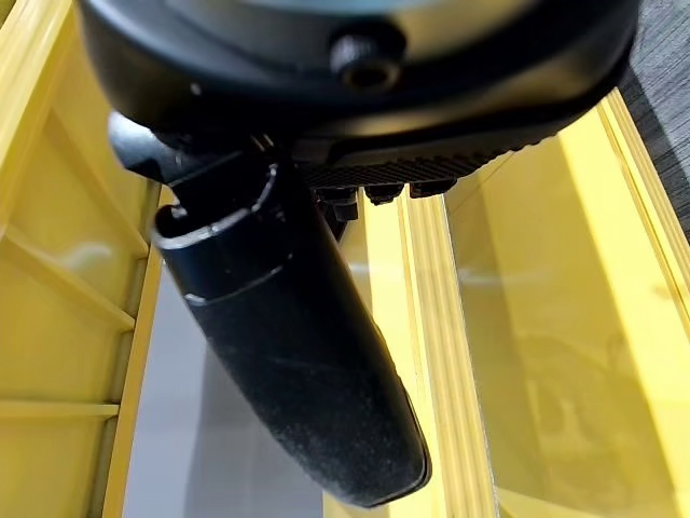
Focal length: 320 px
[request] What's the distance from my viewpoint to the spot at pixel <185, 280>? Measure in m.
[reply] It's about 0.057 metres away.
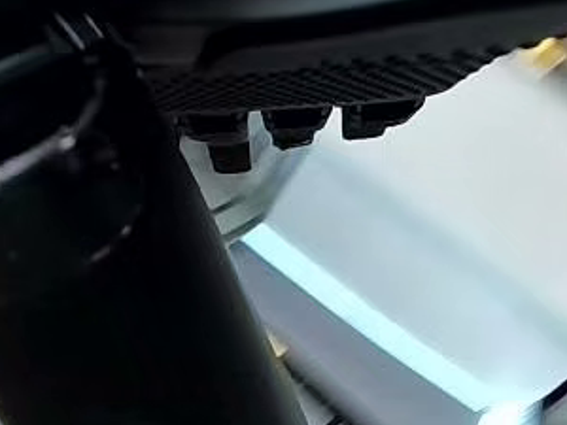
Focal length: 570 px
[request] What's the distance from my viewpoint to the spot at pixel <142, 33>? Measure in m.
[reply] It's about 0.056 metres away.
